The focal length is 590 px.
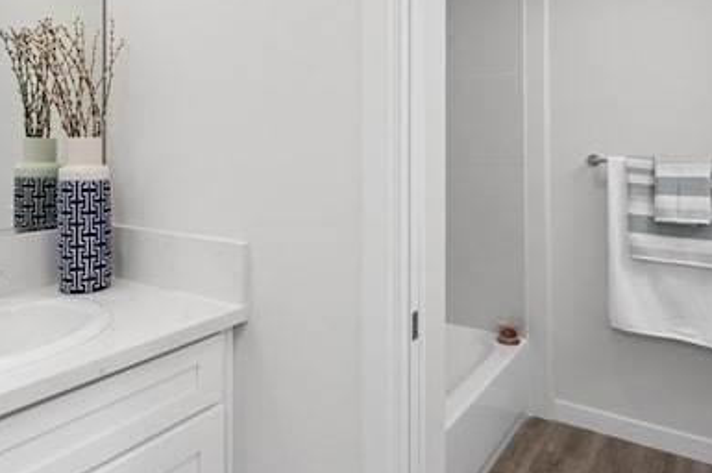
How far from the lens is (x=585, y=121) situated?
2.70m

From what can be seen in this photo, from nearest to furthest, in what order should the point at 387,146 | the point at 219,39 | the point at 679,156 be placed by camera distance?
the point at 387,146
the point at 219,39
the point at 679,156

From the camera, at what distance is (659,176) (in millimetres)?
2494

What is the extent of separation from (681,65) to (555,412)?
1.57 m

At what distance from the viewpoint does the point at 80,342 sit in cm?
99

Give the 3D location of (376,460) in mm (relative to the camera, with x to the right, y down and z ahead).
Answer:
(31, 415, 1120)

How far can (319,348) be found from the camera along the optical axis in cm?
118

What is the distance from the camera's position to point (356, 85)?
3.60ft

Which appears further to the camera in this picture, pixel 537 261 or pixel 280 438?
pixel 537 261

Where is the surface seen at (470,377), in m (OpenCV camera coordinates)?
(0.44, 0.56, 2.46)

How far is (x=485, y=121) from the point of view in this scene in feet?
9.46

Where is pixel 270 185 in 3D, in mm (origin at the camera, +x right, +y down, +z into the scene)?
(-181, -106, 1214)

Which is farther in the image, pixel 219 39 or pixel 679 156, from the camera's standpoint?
pixel 679 156

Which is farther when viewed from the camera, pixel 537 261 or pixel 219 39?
pixel 537 261

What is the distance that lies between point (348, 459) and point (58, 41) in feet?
3.94

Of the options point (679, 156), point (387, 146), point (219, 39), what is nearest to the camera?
point (387, 146)

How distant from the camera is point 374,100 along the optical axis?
1070 millimetres

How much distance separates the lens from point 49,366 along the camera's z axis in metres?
0.88

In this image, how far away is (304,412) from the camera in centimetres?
121

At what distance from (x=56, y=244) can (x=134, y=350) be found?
60cm

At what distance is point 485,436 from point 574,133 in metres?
1.35

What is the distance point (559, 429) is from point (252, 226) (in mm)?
2086

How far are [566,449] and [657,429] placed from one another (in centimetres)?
39
